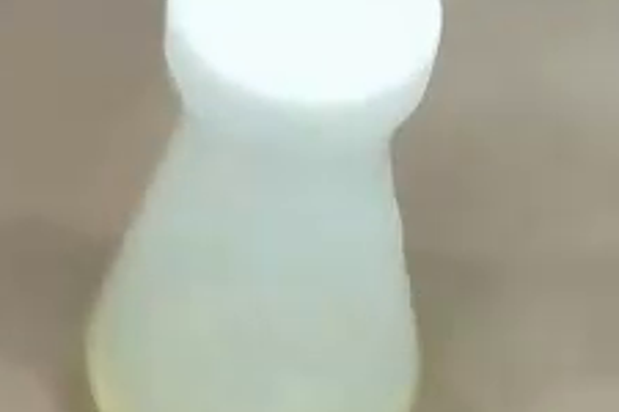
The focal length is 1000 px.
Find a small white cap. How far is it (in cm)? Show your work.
Position in the image: (306, 17)
Opposite edges: (168, 9), (440, 23)
Apparent size = sqrt((440 - 168)^2 + (23 - 9)^2) = 272 px
True size: about 5.0 cm
Depth = focal length * true size / apparent size = 1000 * 5.0 / 272 = 18.4 cm
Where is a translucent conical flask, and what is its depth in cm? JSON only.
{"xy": [251, 333], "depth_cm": 22.7}
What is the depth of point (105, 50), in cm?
39.4
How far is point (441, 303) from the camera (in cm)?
34.3
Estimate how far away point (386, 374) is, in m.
0.264
